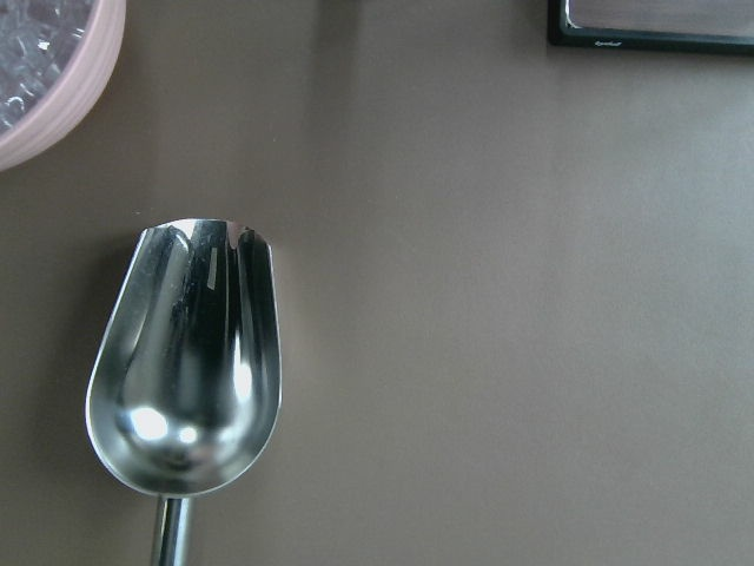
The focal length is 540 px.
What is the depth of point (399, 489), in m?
0.33
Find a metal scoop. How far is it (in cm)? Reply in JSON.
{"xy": [184, 392], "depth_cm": 29.4}
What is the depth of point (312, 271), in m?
0.32
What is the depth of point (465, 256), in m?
0.33
